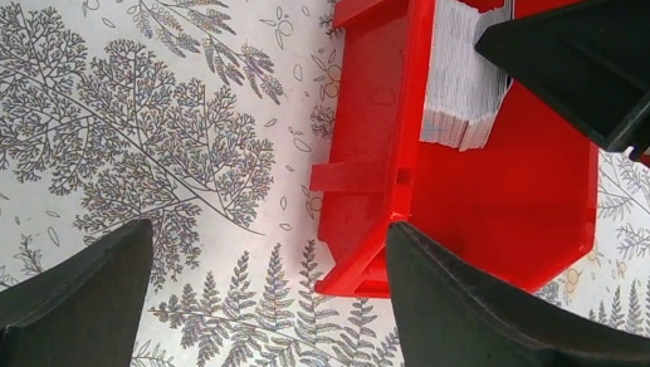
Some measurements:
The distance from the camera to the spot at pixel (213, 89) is 10 inches.
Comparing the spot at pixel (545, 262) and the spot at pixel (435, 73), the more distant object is the spot at pixel (545, 262).
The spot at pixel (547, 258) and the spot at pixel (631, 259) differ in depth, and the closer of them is the spot at pixel (547, 258).
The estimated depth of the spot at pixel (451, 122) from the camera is 10 inches.
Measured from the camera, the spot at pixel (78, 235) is 9 inches away.
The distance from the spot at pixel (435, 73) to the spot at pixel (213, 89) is 4 inches.
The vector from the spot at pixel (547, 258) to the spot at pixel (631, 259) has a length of 7 inches.
